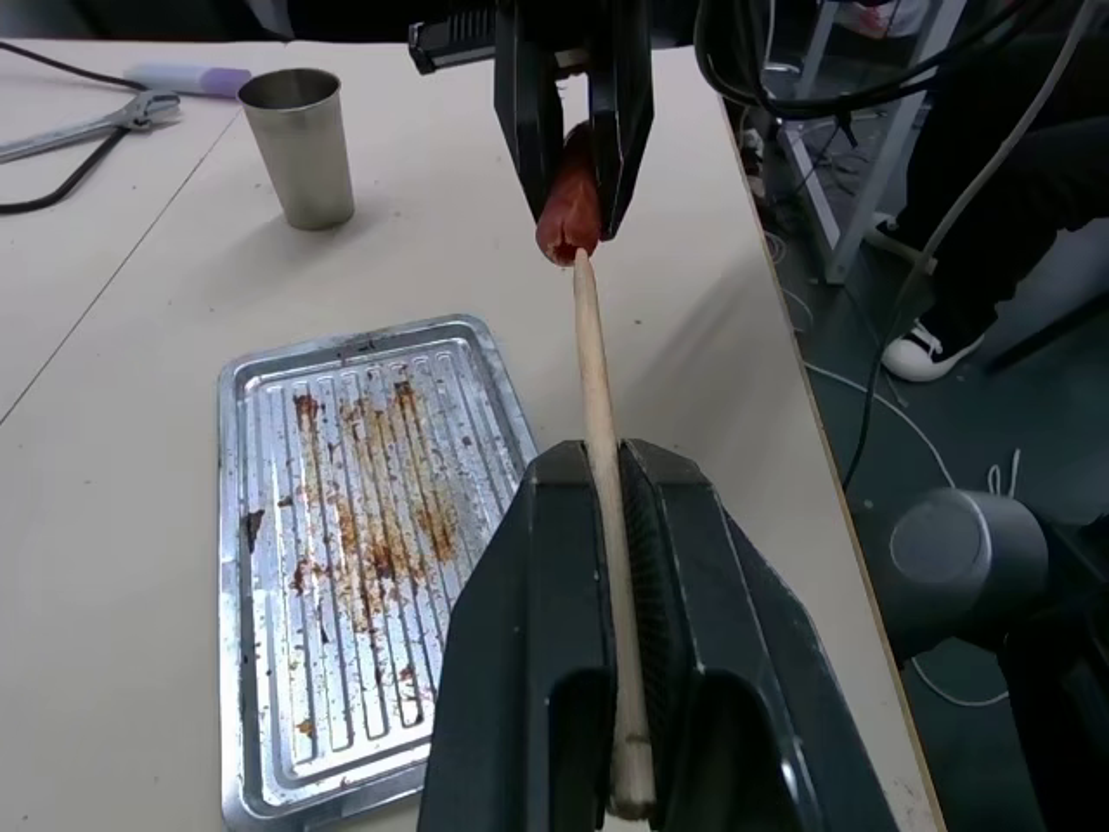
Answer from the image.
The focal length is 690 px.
range to the sausage	5.9 inches.
the wooden skewer vs the cup nearer	The wooden skewer.
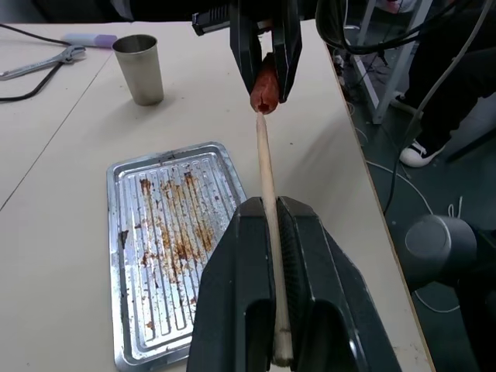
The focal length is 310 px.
range to the cup	15.2 inches.
the tray vs the sausage nearer	The sausage.
